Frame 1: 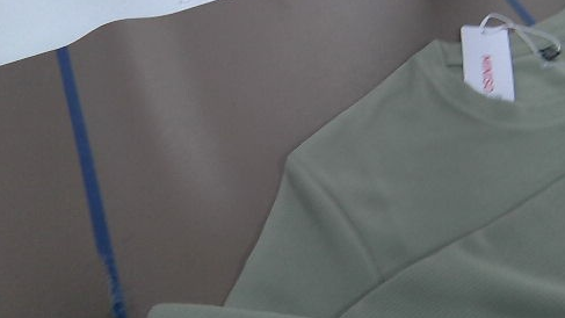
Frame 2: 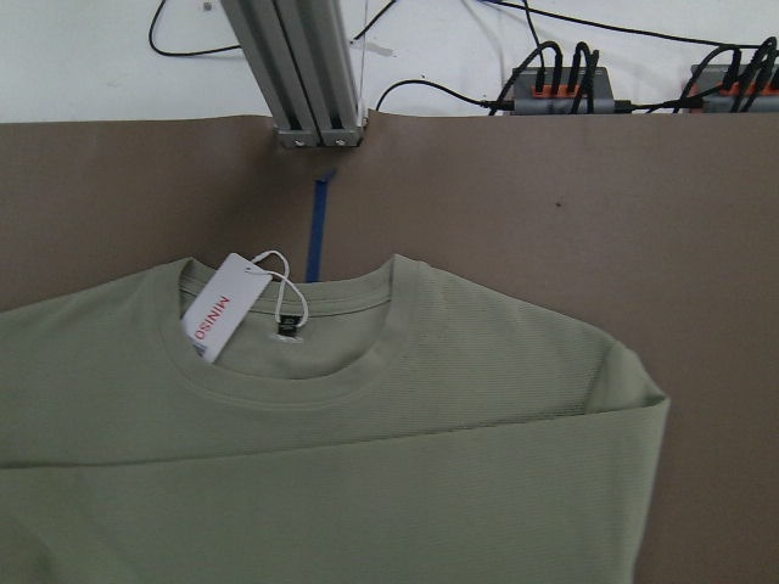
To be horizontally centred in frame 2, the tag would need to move right.
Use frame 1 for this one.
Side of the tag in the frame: right.
